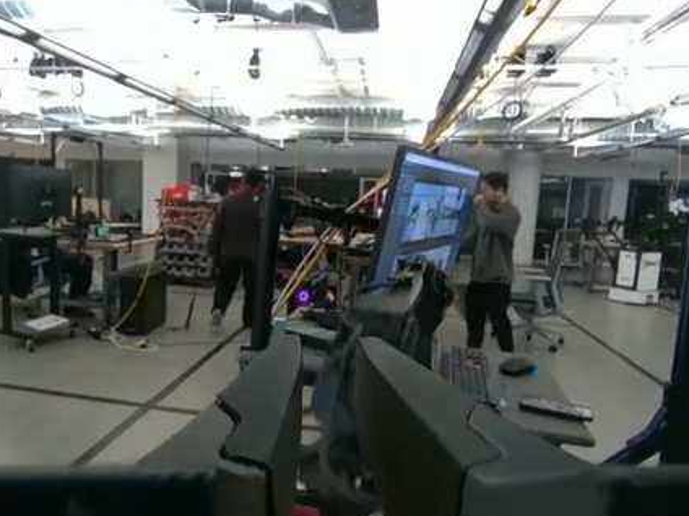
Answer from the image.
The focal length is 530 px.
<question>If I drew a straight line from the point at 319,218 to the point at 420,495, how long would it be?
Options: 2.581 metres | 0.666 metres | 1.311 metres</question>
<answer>1.311 metres</answer>
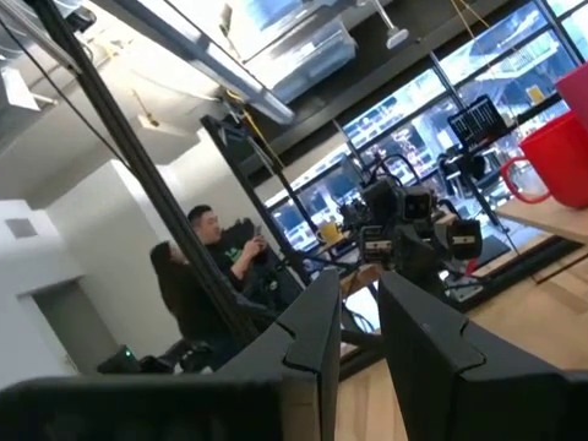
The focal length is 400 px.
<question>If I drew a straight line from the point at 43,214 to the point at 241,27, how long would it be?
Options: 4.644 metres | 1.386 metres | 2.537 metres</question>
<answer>2.537 metres</answer>
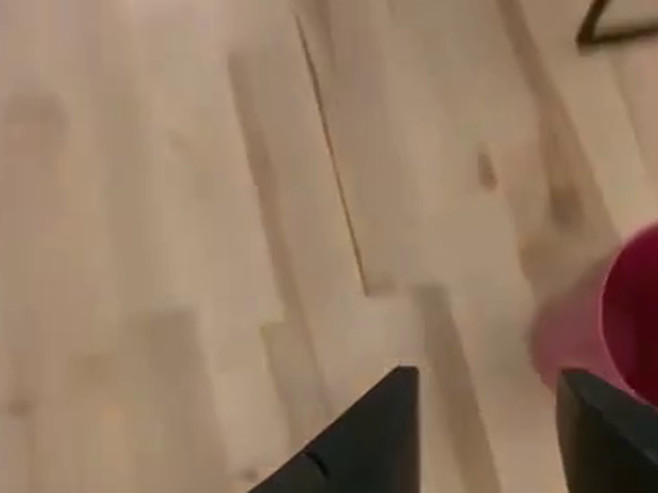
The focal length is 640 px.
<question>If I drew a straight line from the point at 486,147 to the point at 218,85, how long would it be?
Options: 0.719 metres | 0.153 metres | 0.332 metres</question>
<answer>0.153 metres</answer>
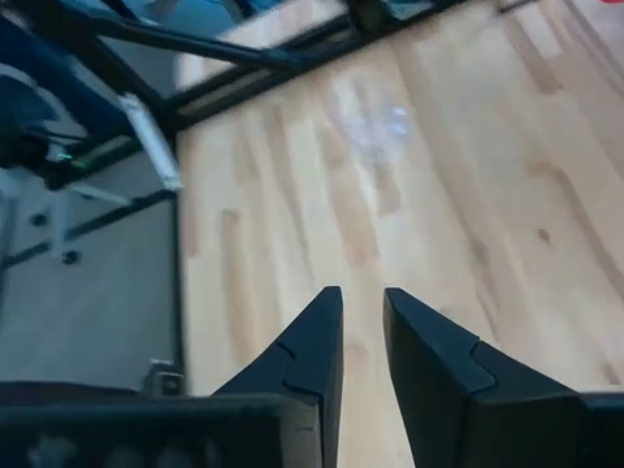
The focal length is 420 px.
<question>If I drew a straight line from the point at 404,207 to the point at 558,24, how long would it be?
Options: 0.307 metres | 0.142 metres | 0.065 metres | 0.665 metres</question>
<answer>0.307 metres</answer>
